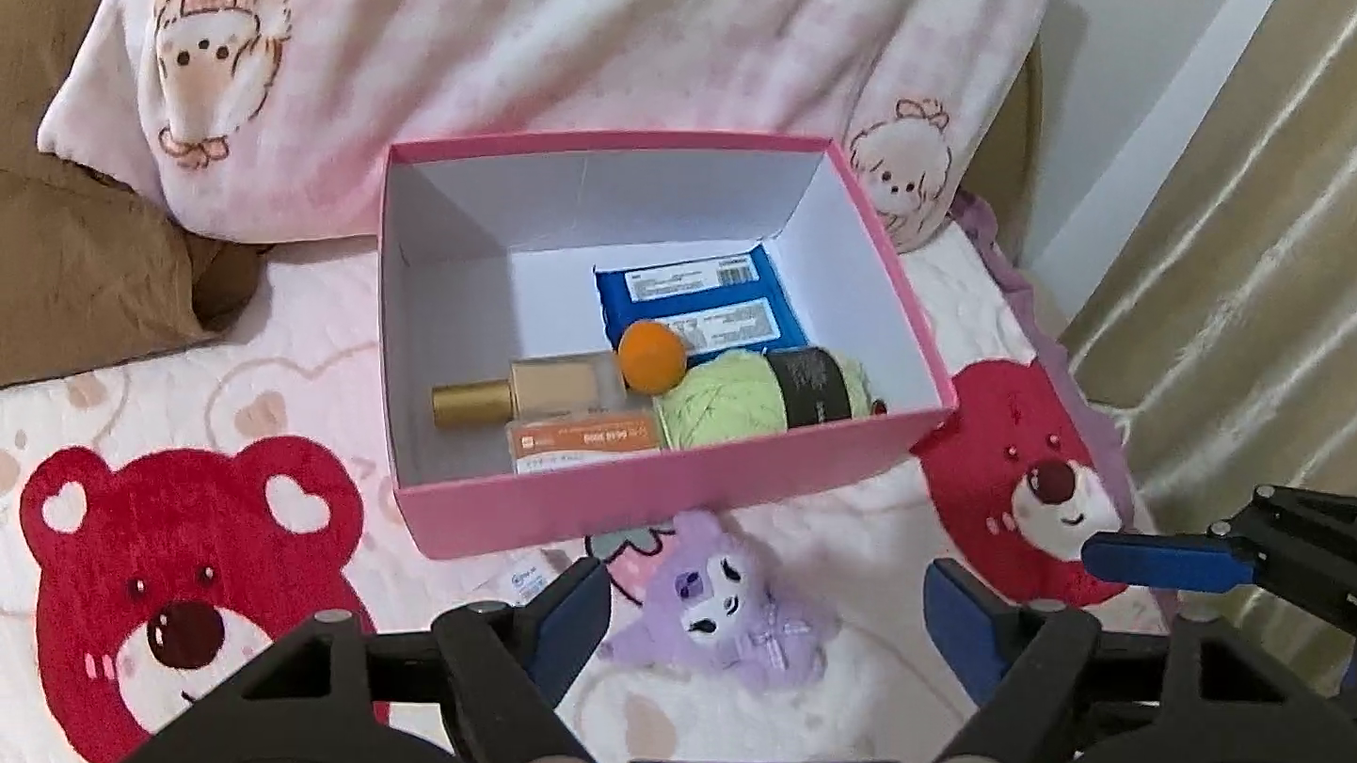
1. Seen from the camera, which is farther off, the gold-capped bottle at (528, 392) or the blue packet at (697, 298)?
the blue packet
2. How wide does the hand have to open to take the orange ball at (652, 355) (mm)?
41 mm
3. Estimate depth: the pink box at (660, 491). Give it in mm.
346 mm
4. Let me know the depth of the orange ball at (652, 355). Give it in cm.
40.0 cm
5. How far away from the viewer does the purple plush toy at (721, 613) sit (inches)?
13.7 in
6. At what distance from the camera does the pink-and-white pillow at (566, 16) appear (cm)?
34.8 cm
